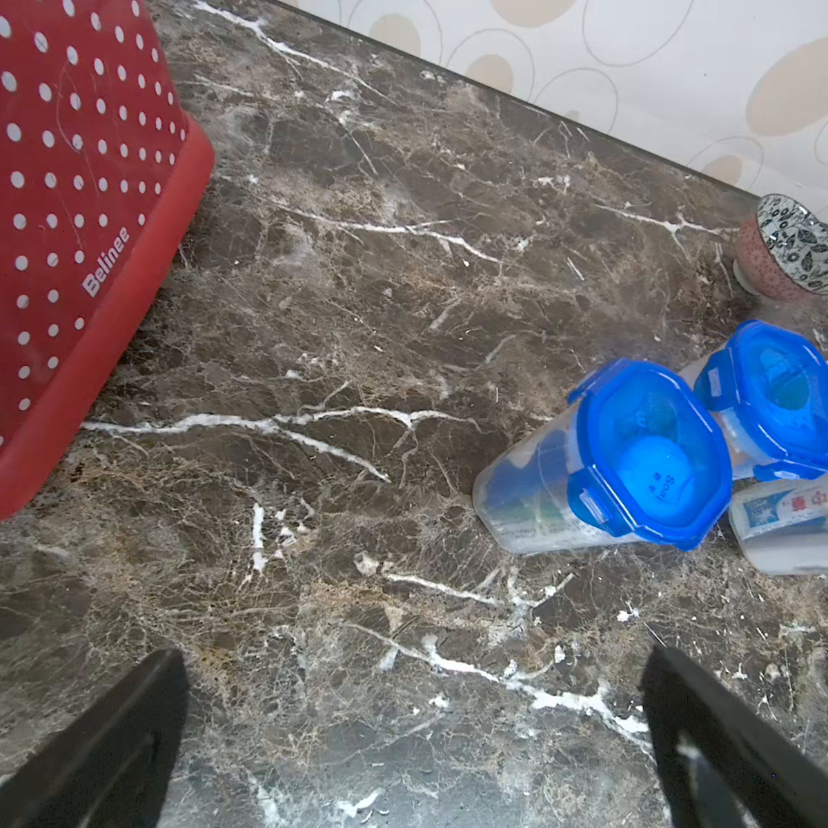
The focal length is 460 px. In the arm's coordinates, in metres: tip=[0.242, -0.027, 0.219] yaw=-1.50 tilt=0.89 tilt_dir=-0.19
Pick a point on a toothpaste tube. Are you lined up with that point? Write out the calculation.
Toothpaste tube: pixel (797, 509)
Spot straight below the gripper: (309, 635)
Error right in the picture: about 0.345 m
Error up in the picture: about 0.078 m
Picture right, in the arm's axes = (cos(yaw), sin(yaw)) = (cos(-1.50), sin(-1.50)) = (0.071, -0.997)
Picture up, in the arm's axes = (-sin(yaw), cos(yaw)) = (0.997, 0.071)
Move = error right * picture right + error up * picture up = 0.345 * (0.071, -0.997) + 0.078 * (0.997, 0.071) = (0.102, -0.338) m
Goal = tip + move = (0.242, -0.027) + (0.102, -0.338) = (0.344, -0.365) m
Distance to move = sqrt(0.102^2 + (-0.338)^2) = 0.353 m
Lined up (within 0.02 m)? 0.353 >= 0.02, so no
